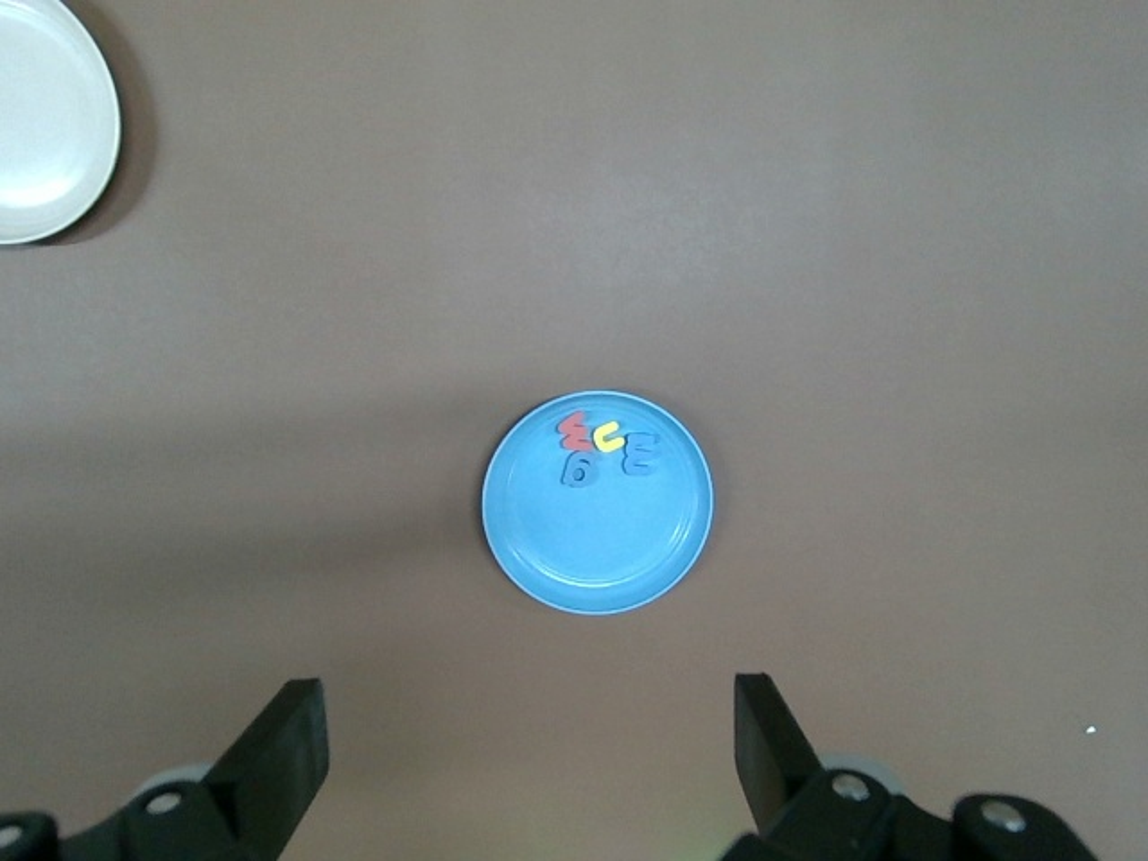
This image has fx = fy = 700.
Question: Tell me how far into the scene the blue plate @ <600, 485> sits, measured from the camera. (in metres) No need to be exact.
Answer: 0.61 metres

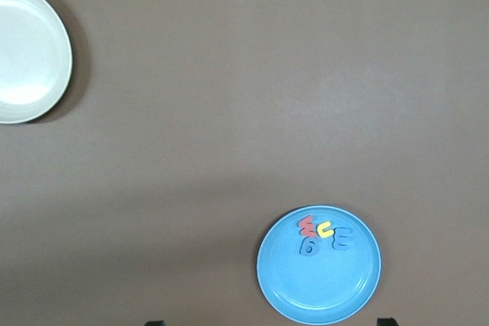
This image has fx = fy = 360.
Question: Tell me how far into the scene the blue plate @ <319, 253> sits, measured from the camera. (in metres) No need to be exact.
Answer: 0.58 metres

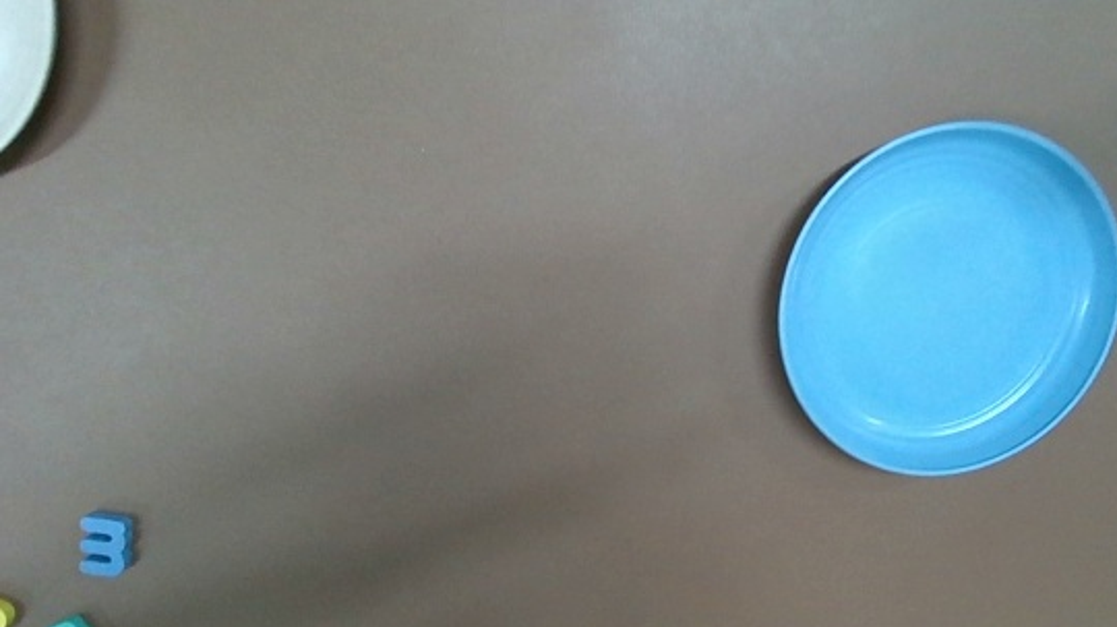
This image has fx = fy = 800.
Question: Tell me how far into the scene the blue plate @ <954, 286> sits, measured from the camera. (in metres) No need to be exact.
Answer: 0.46 metres

